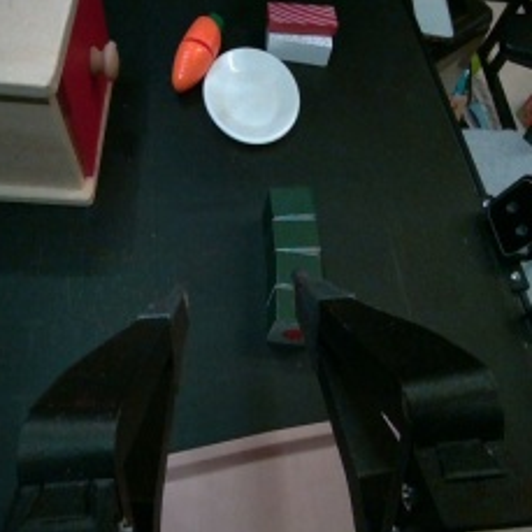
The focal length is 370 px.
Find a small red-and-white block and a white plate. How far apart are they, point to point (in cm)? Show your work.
Small red-and-white block: at (300, 33), depth ≈ 42.9 cm
White plate: at (249, 96), depth ≈ 40.3 cm
Offset across the image ≈ 8.9 cm
Depth offset = 42.9 - 40.3 = 2.6 cm
Distance = √(offset across the image² + depth offset²) = √(8.9² + 2.6²) = 9.3 cm
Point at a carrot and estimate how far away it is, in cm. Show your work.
Location: (198, 49)
Edge pixels: (177, 91), (215, 16)
Apparent size = √((215 - 177)² + (91 - 16)²) = 84 px
Actual size ≈ 8.7 cm
Distance from the camera = focal length × actual size / apparent size = 370 × 8.7 / 84 = 38.3 cm
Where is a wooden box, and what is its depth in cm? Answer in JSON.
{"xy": [29, 63], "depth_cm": 24.1}
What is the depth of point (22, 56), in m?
0.243
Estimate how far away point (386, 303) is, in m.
0.325
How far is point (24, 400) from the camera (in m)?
0.268
